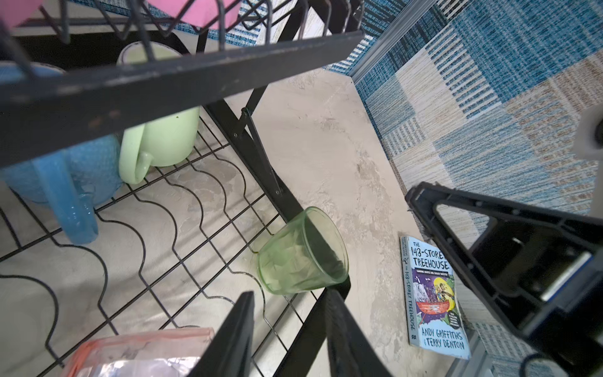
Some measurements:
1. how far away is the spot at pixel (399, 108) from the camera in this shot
About 0.598 metres
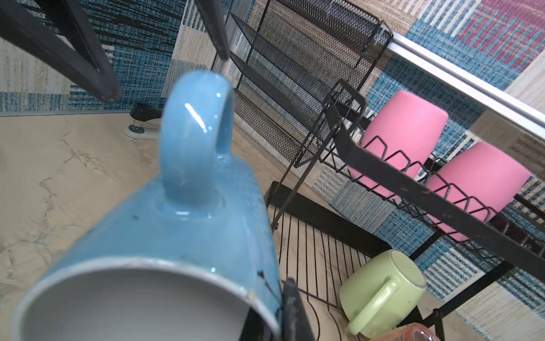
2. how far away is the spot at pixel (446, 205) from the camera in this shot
About 0.198 metres
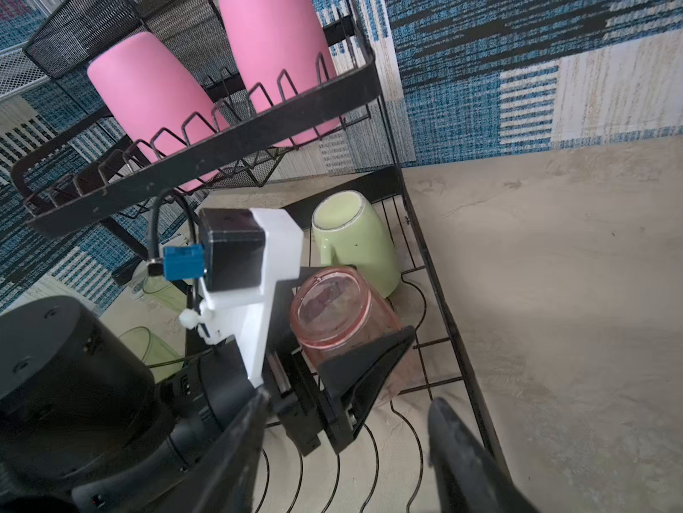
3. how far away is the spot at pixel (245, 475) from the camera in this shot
About 0.071 metres
